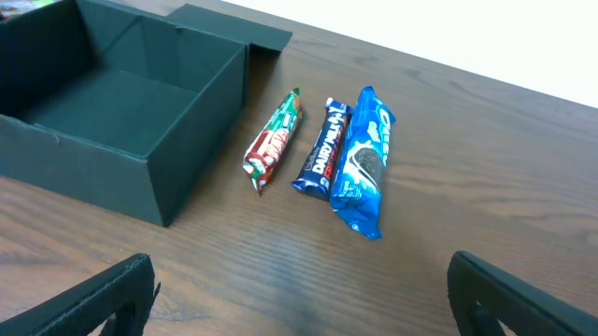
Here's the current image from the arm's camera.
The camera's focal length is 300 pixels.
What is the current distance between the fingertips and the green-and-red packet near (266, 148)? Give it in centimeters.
20.0 cm
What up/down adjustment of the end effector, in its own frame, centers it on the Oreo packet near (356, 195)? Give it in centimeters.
5.3 cm down
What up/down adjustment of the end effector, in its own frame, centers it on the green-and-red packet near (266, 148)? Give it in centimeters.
3.2 cm down
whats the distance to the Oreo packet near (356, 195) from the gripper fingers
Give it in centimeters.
16.1 cm
